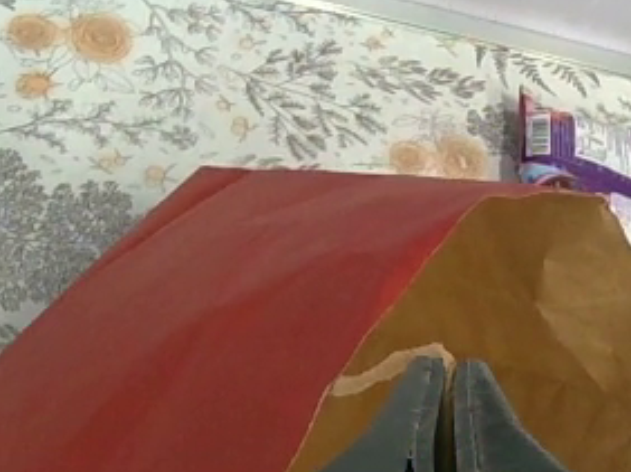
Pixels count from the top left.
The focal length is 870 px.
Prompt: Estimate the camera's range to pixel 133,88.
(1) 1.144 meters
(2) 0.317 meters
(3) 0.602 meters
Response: 3

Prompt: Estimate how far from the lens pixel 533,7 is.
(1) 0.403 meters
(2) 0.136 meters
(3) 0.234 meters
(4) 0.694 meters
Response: 4

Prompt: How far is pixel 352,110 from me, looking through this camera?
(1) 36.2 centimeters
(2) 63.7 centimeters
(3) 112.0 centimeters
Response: 2

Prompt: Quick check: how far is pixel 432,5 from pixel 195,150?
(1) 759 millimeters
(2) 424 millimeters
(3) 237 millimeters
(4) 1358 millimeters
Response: 3

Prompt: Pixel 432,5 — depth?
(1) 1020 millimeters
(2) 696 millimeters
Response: 2

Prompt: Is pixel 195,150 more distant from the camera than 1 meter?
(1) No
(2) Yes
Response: 1

